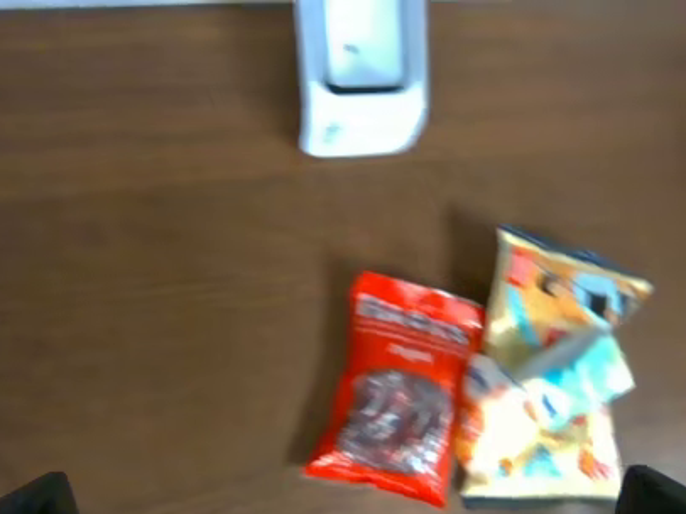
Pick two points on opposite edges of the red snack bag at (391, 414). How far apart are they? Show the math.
Actual span ≈ 15.3 cm
Opposite edges: (375, 484), (422, 287)
Apparent span = sqrt((422 - 375)^2 + (484 - 287)^2) = 203 px
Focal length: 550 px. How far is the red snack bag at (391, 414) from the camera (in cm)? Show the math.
Depth = focal length * actual span / apparent span = 550 * 15.3 / 203 = 41.5 cm
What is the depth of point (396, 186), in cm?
47.0
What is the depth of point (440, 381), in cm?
41.1
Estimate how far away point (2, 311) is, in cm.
39.6
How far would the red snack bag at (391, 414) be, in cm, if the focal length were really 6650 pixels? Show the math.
Depth = focal length * actual span / apparent span = 6650 * 15.3 / 203 = 501.2 cm
